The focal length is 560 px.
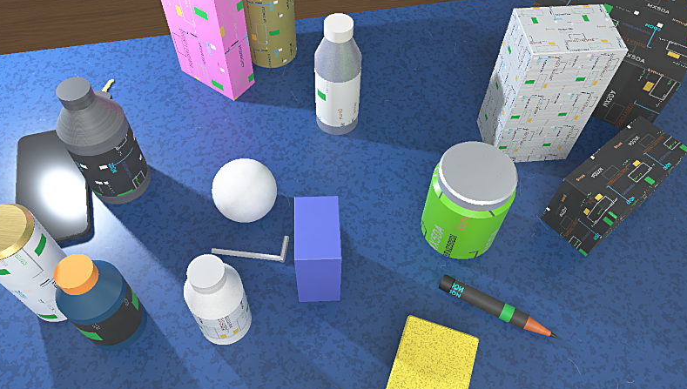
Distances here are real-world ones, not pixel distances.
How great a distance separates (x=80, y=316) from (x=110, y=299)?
0.03 metres

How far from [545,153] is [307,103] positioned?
0.953 ft

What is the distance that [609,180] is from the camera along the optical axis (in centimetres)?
54.7

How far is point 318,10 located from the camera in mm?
2124

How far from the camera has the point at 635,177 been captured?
21.64 inches

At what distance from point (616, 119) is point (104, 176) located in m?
0.59

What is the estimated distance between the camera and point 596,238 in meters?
0.56

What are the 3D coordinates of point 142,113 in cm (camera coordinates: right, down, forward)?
(-24.7, -9.9, 68.4)

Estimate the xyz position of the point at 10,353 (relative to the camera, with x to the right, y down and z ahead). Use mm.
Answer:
(-308, 148, 517)

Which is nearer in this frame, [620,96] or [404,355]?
[404,355]

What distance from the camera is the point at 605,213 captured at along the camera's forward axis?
1.740ft

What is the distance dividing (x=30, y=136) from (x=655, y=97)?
0.72 meters

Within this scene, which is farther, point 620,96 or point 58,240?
point 620,96

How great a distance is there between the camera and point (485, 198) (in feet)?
1.63

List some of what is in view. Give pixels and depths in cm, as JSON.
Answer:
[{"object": "bottle", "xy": [217, 299], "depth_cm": 45.9}, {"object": "marker", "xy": [492, 305], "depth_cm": 53.8}, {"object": "can", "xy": [19, 256], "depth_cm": 43.6}, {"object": "jar", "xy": [468, 199], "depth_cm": 49.6}]

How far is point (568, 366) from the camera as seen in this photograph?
52.2cm

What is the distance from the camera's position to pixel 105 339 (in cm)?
49.6

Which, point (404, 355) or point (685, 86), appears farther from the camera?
point (685, 86)
